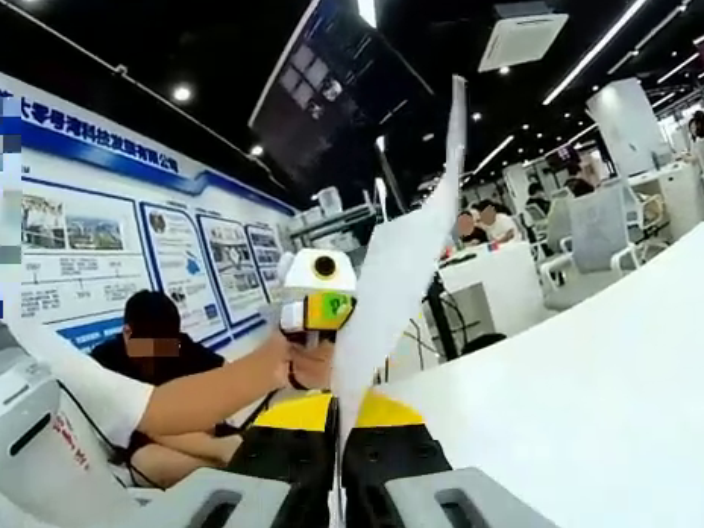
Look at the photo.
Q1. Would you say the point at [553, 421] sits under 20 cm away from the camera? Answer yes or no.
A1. No.

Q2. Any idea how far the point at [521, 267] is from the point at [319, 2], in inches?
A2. 72.8 in.

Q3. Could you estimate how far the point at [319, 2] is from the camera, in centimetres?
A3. 53.2 cm.

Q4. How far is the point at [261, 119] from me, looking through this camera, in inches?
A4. 36.7 in.

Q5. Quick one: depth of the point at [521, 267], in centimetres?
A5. 184.4 cm.

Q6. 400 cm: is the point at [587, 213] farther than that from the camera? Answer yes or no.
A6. No.

